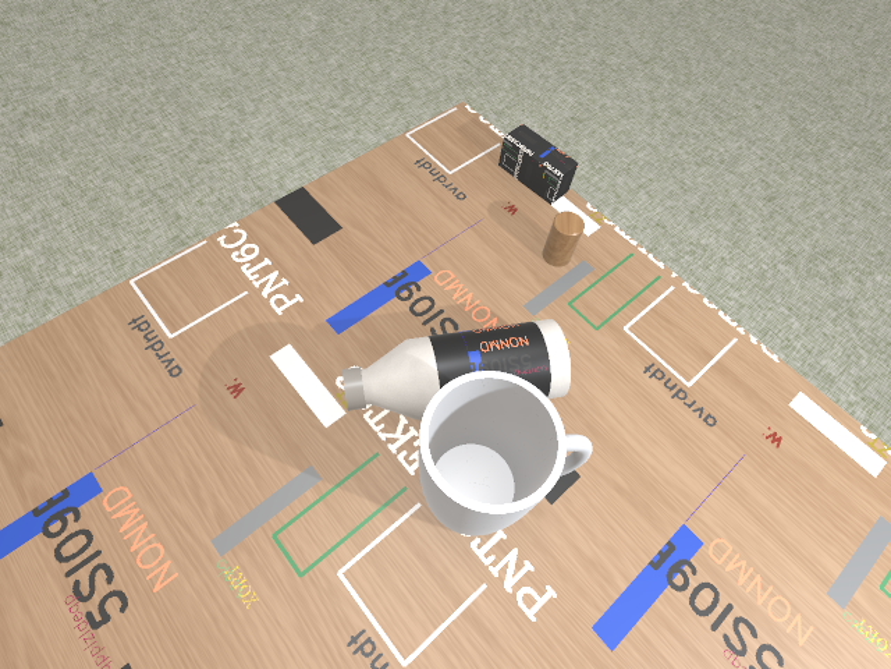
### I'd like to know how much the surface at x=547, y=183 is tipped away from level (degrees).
90 degrees

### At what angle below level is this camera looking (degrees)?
61 degrees

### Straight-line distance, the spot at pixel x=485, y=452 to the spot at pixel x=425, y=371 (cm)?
8.1 cm

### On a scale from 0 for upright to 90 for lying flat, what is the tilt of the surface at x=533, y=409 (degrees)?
0 degrees

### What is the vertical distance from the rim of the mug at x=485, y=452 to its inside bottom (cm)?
10.4 cm

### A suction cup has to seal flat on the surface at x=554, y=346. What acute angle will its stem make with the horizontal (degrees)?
82 degrees

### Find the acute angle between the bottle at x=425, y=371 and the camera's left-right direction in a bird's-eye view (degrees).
11 degrees

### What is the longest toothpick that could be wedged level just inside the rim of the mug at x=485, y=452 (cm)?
7.2 cm

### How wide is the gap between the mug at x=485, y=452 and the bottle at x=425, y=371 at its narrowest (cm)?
0.9 cm

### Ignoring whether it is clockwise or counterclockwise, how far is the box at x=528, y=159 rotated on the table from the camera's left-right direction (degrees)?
45 degrees

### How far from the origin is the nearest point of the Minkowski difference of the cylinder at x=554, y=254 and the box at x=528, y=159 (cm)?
4.8 cm

